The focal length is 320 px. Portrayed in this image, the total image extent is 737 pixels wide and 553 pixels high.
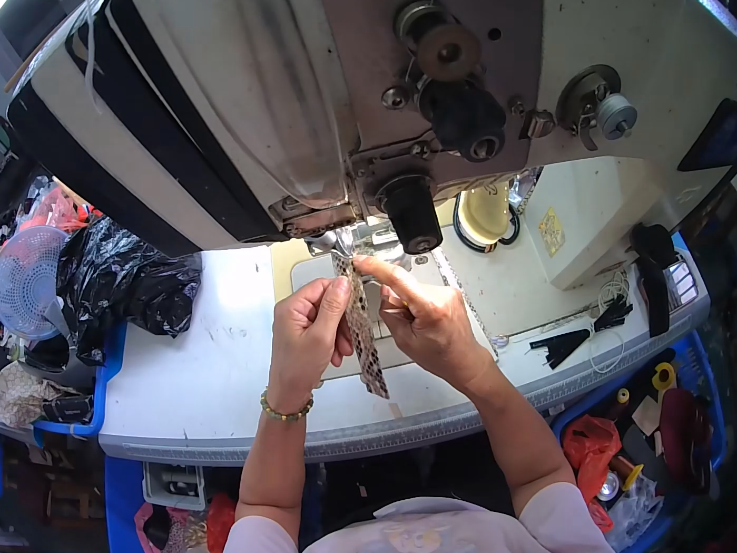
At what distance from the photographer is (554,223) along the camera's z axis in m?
0.361

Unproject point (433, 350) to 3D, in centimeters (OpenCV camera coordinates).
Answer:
(5.2, 5.7, 24.7)

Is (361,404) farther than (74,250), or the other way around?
(74,250)

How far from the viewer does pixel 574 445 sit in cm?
43.7

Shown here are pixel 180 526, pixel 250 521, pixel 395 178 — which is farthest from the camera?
pixel 180 526

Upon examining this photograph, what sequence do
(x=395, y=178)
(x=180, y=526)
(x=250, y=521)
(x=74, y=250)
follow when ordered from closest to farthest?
(x=395, y=178) < (x=250, y=521) < (x=74, y=250) < (x=180, y=526)

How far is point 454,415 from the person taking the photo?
0.370 m

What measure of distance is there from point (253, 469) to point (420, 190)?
1.010 feet

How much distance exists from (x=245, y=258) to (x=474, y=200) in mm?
442

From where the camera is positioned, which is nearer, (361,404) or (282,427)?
(282,427)

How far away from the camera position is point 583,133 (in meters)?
0.102

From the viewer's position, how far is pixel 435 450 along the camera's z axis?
1.893 ft

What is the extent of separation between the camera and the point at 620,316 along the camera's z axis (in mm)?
373

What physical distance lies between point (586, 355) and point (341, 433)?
13.63 inches

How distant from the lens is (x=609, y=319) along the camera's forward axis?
375 mm

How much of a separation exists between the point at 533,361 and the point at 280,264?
0.389 m

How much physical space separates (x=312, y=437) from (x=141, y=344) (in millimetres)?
369

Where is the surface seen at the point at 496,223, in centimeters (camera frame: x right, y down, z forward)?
(8.0, -3.2, 18.8)

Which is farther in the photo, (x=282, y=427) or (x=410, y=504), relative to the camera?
(x=410, y=504)

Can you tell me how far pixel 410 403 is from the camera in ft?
1.252

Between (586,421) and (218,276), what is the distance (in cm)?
73.1

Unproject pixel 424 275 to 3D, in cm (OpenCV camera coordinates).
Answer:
(7.6, -0.2, 43.4)

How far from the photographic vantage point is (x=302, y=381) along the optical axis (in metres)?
0.242
